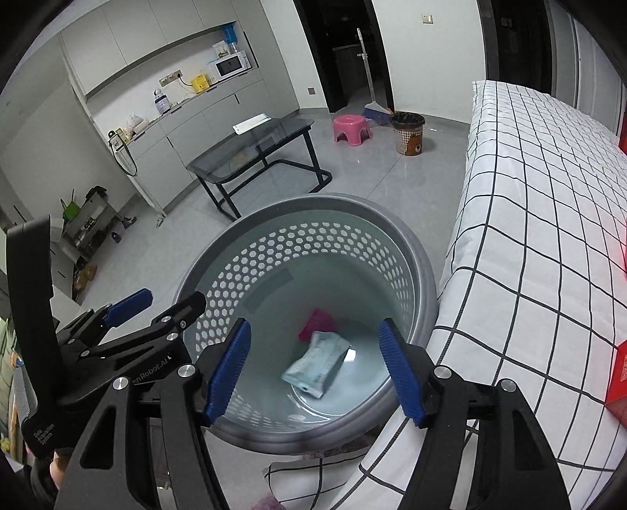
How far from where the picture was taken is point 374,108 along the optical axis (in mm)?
1732

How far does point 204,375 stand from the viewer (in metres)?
0.074

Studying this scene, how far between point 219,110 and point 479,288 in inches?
100.67

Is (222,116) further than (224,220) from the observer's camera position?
Yes

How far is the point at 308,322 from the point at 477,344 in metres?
0.342

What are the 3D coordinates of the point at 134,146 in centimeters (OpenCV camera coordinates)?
(-152.6, -102.8, 142.5)

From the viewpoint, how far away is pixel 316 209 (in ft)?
0.921

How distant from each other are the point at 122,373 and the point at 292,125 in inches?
58.03

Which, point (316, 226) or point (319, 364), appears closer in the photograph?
point (316, 226)

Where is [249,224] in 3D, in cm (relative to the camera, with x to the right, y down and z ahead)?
(-8.1, -5.3, 29.1)

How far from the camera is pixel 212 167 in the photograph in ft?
3.935

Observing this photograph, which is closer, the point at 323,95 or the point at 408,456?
the point at 408,456

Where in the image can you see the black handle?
(33, 353)

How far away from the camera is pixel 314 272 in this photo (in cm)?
36.0

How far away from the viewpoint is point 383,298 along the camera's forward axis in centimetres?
30.9

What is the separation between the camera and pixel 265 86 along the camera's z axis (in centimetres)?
209.2

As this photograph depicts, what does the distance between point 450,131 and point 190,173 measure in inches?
95.94

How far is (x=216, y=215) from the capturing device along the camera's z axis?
5.496ft
